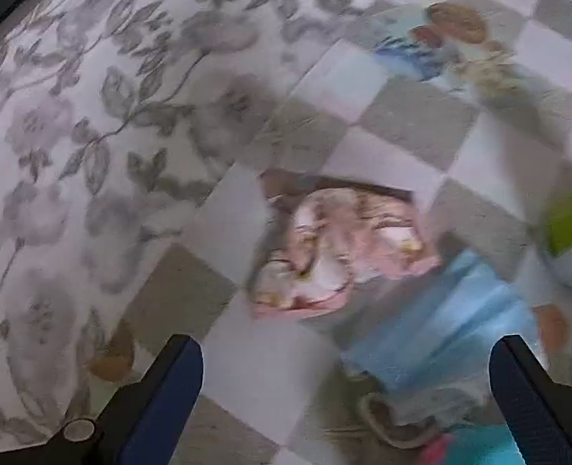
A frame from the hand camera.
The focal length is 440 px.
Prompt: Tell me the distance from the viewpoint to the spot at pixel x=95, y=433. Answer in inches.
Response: Depth: 3.0 in.

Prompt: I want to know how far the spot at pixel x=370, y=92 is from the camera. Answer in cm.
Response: It's about 28.1 cm away.

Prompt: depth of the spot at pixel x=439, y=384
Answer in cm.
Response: The spot at pixel x=439, y=384 sits about 19.2 cm away.

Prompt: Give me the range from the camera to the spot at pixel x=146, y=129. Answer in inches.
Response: Roughly 11.3 in.

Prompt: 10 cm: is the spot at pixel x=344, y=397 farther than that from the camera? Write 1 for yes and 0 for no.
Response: 1

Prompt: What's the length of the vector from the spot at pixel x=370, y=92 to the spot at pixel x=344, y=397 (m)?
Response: roughly 0.193 m

